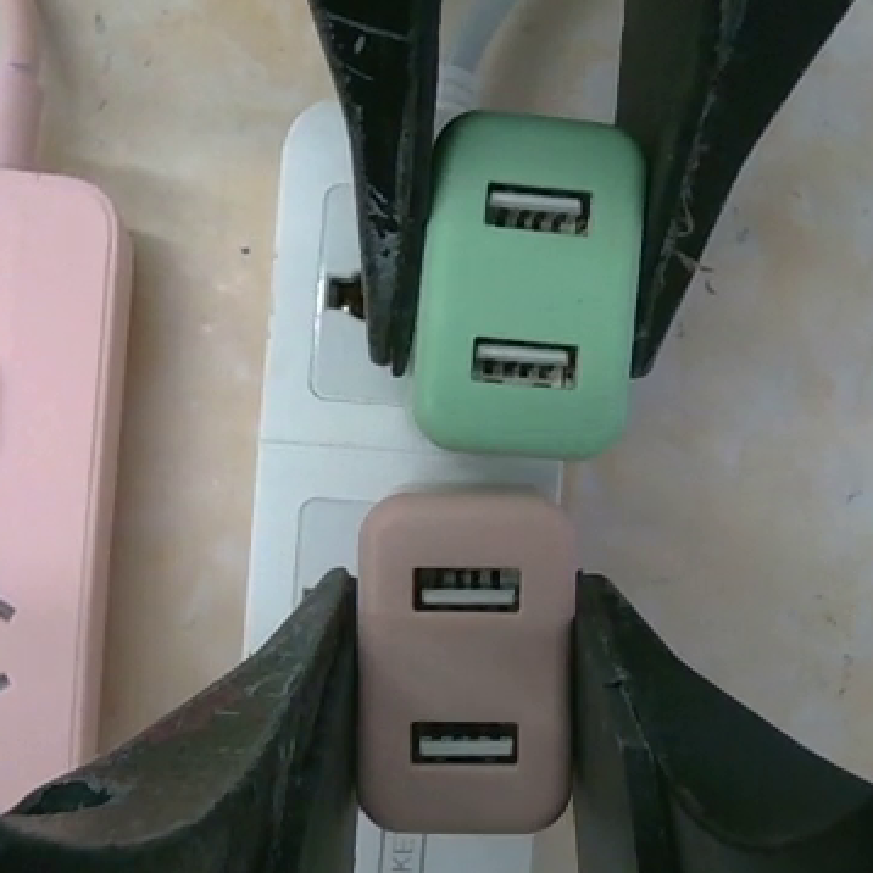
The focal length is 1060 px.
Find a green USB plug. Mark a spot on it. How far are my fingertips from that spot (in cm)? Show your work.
Where the fingertips would meet: at (477, 602), depth ~ 14.9 cm
Green USB plug: at (523, 345), depth ~ 12.3 cm
Forward = object depth - fingertip depth = 12.3 - 14.9 = -2.6 cm
Right of the fingertips ~ 0.6 cm
Down from the fingertips ~ -3.3 cm
Distance = sqrt(forward**2 + right**2 + down**2) = sqrt((-2.6)**2 + 0.6**2 + (-3.3)**2) = 4.2 cm
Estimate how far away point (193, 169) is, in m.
0.192
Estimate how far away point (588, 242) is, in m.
0.122
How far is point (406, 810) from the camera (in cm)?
7.2
